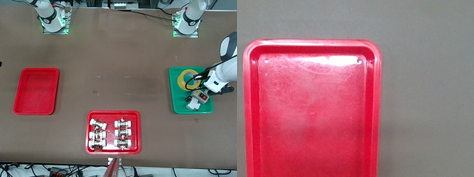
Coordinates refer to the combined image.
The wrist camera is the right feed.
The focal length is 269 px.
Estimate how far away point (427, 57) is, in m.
0.538
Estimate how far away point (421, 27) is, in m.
0.529
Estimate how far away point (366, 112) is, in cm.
54.8
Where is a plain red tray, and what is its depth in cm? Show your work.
Location: (312, 125)
Edges: (244, 122), (379, 122)
Span in the image = 379 - 244 = 135 px
True span ≈ 26.5 cm
Distance from the camera = focal length * true span / span in the image = 269 * 26.5 / 135 = 52.8 cm
